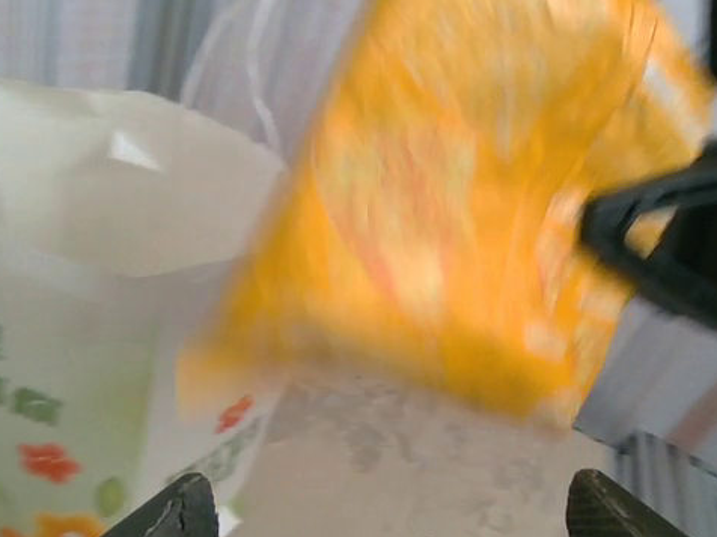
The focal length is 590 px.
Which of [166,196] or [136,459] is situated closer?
[136,459]

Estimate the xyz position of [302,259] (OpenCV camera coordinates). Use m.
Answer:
(-0.012, -0.002, 0.123)

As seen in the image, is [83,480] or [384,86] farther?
[83,480]

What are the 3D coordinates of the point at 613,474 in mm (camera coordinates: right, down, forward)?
(282, 227, 623)

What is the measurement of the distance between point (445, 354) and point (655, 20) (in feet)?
0.352

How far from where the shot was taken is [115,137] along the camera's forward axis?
14.70 inches

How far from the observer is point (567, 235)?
0.164 meters

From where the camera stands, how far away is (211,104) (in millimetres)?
759

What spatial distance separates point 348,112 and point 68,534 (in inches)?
11.09

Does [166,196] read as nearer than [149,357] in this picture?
No

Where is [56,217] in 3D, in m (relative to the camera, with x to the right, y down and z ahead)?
(-0.196, -0.033, 0.391)

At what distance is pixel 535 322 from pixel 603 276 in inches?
1.35

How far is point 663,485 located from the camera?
24.92 inches

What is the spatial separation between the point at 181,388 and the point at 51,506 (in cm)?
9.6

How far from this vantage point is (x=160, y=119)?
373mm

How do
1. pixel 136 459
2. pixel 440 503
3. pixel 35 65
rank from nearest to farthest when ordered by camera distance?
pixel 136 459, pixel 440 503, pixel 35 65

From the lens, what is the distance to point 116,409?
0.255m

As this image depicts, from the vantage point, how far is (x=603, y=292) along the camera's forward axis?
17.8cm

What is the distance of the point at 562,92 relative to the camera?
0.141 metres

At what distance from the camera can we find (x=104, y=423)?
259 mm

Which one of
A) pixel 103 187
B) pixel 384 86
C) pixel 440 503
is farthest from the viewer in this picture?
pixel 440 503

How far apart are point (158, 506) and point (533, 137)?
116 millimetres
